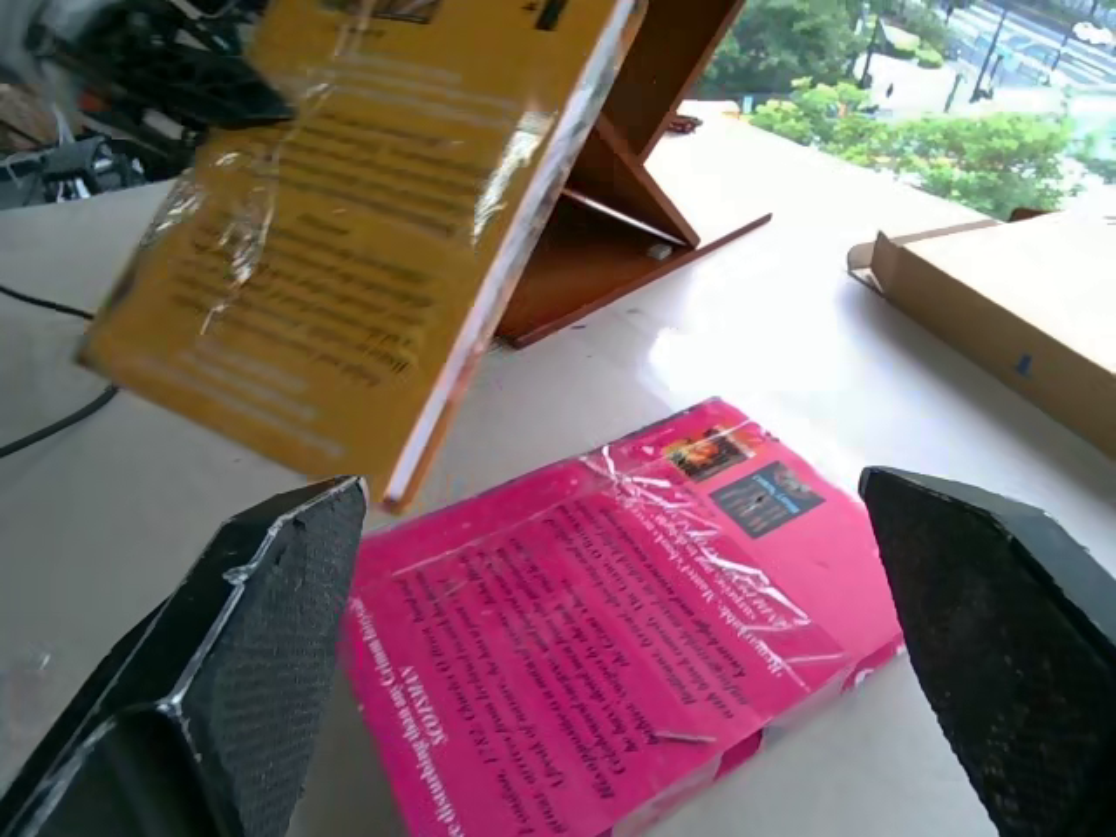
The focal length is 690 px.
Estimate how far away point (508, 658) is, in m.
0.245
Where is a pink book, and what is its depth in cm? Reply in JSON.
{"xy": [579, 640], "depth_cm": 25.2}
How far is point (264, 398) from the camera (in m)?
0.223
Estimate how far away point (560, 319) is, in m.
0.443
